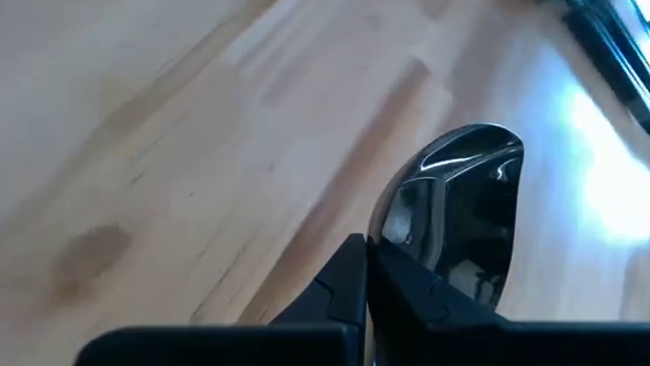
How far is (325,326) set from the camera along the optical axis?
0.115 feet

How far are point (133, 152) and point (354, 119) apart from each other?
12.1 centimetres

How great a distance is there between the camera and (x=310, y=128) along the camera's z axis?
0.662 ft

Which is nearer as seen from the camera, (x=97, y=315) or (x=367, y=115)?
(x=97, y=315)

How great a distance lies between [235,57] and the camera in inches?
7.39

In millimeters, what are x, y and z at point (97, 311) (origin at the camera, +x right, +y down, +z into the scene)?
(-88, 50, 139)

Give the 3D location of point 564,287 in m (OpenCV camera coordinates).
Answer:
(0.203, 0.088, 0.290)

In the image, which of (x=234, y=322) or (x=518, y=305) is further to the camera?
(x=518, y=305)

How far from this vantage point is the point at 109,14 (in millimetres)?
162

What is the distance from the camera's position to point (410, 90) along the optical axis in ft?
0.81

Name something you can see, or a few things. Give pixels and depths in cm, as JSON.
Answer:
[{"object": "black mini plate", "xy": [461, 212], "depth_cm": 12.4}]

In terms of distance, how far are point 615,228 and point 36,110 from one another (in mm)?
469

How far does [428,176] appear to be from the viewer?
0.381 feet

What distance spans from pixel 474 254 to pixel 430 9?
22.0 centimetres

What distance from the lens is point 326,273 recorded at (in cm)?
7.7

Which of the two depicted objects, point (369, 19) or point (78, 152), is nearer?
point (78, 152)

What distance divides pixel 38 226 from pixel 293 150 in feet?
0.37

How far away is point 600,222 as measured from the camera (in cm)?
34.0
